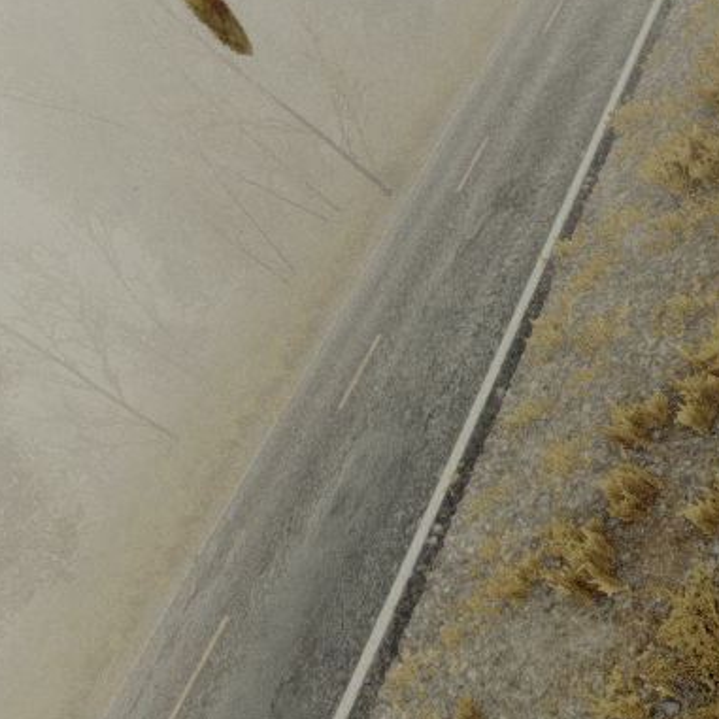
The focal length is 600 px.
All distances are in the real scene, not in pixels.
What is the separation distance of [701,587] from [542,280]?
457 centimetres

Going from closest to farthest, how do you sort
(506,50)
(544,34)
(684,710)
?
(684,710), (544,34), (506,50)

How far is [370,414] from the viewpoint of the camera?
8.64 metres

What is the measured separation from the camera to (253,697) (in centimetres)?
657

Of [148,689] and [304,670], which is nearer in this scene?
[304,670]

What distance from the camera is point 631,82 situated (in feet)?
28.1

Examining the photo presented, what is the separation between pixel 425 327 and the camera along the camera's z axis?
894 centimetres

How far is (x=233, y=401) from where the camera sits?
19.2 meters

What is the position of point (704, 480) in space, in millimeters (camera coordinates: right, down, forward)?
(2343, 822, 3852)

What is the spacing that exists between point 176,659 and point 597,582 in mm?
7565

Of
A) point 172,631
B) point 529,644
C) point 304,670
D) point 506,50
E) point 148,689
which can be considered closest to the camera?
point 529,644

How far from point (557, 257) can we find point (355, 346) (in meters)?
4.80

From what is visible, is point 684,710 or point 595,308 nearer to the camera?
point 684,710

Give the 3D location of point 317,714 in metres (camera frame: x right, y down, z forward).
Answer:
(-0.38, 3.35, 5.53)

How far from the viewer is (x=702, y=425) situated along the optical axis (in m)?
4.06

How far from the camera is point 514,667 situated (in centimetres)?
422

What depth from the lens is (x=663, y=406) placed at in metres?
4.42

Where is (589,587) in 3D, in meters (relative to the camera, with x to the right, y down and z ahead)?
(1.60, 1.58, 3.96)

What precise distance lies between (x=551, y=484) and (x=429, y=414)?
2.39 metres

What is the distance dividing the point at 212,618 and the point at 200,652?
53 centimetres

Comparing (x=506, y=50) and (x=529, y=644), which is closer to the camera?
(x=529, y=644)

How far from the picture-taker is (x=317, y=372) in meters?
12.4

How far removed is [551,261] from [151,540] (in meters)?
11.8
